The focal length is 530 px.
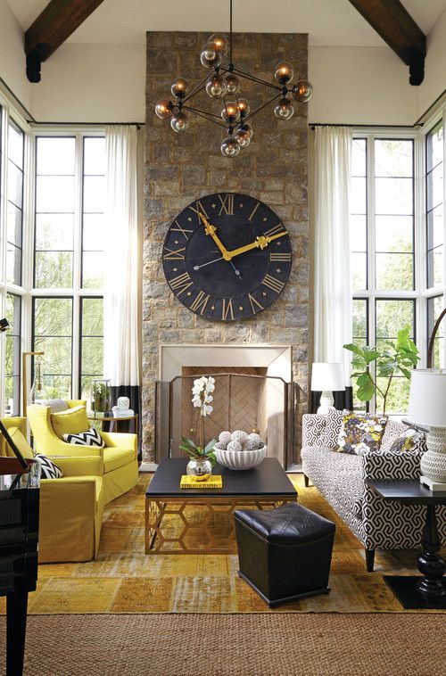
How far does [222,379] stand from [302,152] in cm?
284

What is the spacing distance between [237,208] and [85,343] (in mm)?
2550

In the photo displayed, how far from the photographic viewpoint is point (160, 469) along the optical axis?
420 cm

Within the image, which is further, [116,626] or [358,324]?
[358,324]

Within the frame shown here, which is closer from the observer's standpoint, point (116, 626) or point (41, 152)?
point (116, 626)

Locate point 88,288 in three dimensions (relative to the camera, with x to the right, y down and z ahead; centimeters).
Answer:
(-170, -63, 668)

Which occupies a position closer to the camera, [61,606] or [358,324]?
[61,606]

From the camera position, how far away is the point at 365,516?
328 centimetres

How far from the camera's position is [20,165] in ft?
21.3

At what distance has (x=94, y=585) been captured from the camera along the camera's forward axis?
3.08 m

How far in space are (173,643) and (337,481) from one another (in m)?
1.80

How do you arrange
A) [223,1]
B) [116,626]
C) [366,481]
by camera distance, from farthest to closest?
[223,1] → [366,481] → [116,626]

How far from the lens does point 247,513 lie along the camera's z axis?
3.12 metres

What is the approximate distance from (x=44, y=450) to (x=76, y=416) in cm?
45

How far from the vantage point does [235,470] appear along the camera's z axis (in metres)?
4.11

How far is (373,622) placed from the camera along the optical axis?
2.67 metres

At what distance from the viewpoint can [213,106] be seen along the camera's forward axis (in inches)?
244

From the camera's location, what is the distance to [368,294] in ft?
22.0

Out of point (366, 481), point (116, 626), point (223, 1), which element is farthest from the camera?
point (223, 1)

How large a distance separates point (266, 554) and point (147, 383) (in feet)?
11.8

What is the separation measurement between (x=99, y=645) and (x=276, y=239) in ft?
15.5

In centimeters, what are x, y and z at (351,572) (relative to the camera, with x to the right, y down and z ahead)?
(80, 146, 329)

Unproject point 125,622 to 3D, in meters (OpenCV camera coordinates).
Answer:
(-0.49, 1.43, 2.65)
